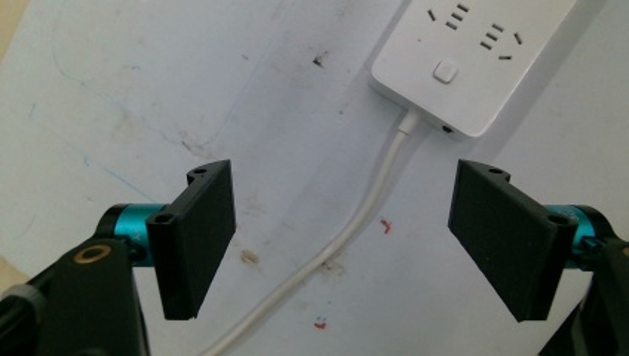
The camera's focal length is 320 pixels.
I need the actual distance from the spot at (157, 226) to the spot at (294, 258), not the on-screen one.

194 mm

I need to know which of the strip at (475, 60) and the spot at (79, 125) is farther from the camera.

The spot at (79, 125)

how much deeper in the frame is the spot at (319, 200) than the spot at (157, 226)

181 mm

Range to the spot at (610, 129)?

224 mm

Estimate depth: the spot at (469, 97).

207 mm

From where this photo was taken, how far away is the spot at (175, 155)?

267 mm

